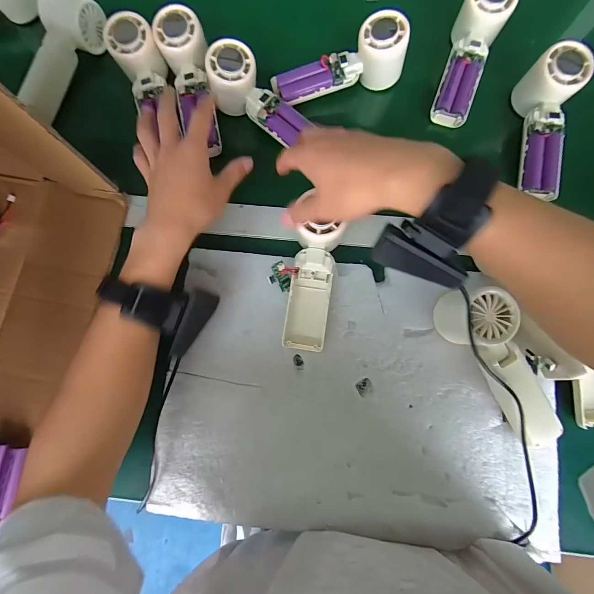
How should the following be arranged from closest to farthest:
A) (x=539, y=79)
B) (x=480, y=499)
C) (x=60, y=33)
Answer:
(x=480, y=499) → (x=539, y=79) → (x=60, y=33)

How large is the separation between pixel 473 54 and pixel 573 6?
0.28 meters

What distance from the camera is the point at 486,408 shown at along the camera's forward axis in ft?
1.01

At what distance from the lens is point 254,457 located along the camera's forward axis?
303mm

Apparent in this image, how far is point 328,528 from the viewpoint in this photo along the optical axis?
288mm

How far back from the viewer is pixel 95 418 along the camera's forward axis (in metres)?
0.23

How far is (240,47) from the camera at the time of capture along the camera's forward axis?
351mm

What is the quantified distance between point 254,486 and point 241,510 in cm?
2.6

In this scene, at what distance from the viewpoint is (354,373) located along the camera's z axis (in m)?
0.32

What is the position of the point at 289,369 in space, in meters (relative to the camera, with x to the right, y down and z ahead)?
(-0.009, 0.080, 0.323)

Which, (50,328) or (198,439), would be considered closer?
(198,439)

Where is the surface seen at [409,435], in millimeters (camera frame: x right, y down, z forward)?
(117, 144, 308)

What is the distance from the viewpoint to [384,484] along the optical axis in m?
0.30

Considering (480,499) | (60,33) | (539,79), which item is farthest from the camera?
(60,33)

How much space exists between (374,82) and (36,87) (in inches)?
16.04

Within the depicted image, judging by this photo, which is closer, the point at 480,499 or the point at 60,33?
the point at 480,499

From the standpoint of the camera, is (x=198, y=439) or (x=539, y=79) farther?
(x=539, y=79)

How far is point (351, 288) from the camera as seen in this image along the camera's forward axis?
0.34m

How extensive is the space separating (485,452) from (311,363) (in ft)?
0.65

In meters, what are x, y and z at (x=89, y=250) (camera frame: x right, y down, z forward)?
(-0.253, -0.056, 0.368)

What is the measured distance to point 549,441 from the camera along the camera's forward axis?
293 mm

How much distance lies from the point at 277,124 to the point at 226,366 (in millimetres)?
290

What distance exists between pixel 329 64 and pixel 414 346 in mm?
356
